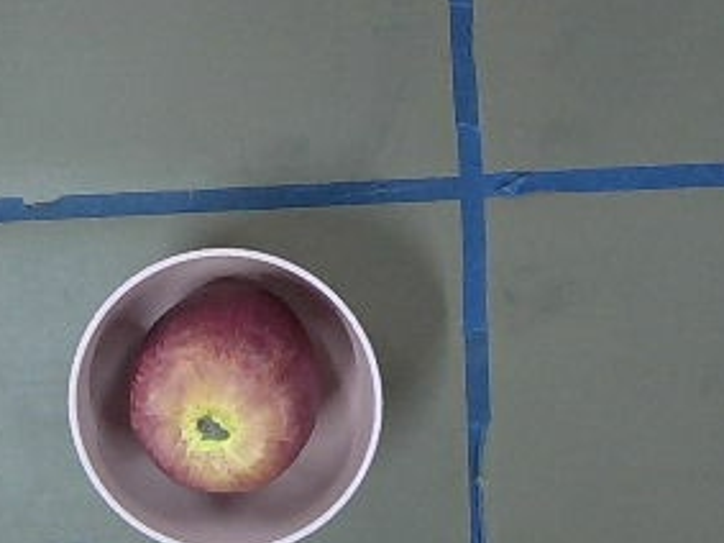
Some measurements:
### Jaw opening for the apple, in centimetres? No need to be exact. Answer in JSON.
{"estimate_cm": 7}

